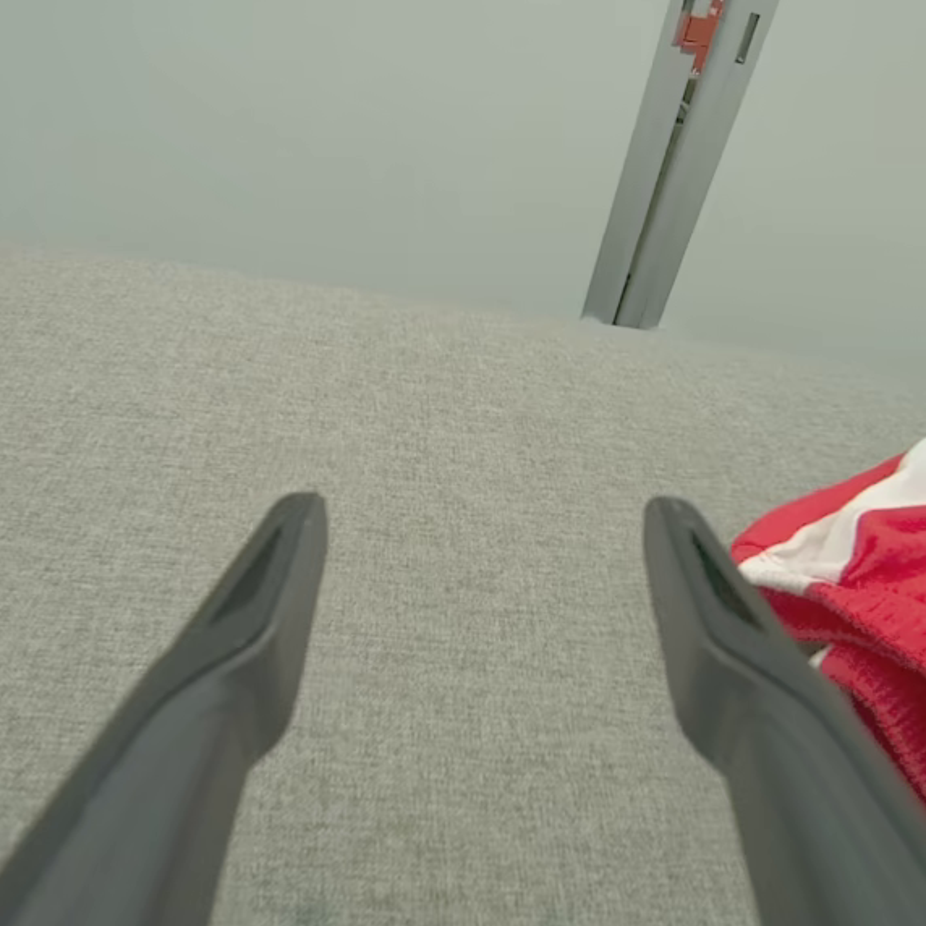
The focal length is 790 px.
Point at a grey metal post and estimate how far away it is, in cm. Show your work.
Pixel: (696, 117)
Endpoints: (642, 102), (731, 132)
Apparent span = sqrt((731 - 642)**2 + (132 - 102)**2) = 94 px
Actual span ~ 7.8 cm
Depth = focal length * actual span / apparent span = 790 * 7.8 / 94 = 65.6 cm
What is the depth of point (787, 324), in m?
0.742
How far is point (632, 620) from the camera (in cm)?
22.5
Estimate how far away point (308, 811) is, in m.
0.168
